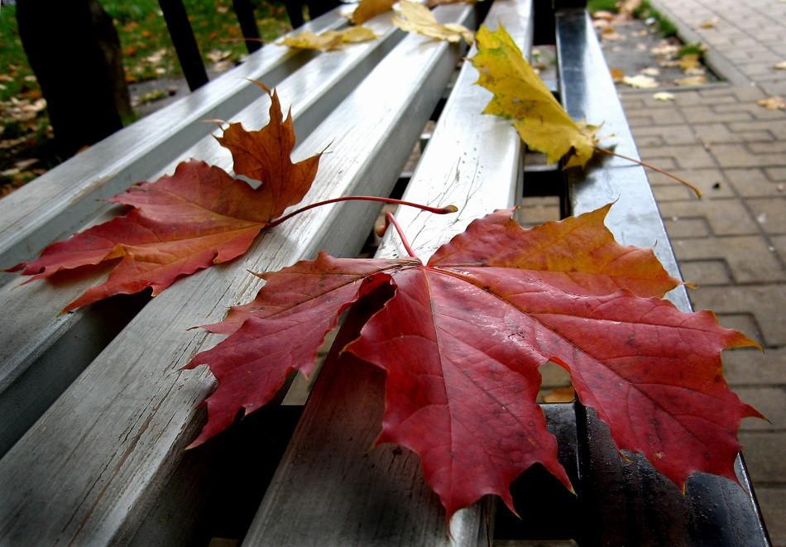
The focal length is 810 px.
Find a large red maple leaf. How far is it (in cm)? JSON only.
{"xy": [499, 351], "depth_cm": 25.3}
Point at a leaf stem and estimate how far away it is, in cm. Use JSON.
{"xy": [366, 199], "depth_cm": 31.9}
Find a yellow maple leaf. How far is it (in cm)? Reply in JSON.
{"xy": [529, 102], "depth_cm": 43.9}
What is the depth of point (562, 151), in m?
0.434
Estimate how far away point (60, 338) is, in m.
0.305
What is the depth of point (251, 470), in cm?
28.7
